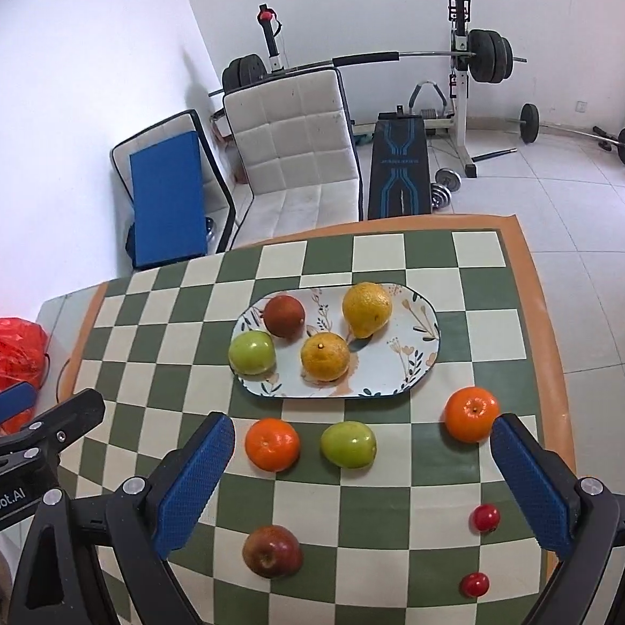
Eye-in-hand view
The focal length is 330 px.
For the green fruit at <347, 444>, the width is 61 millimetres.
In this image, the depth of the green fruit at <347, 444> is roughly 331 millimetres.
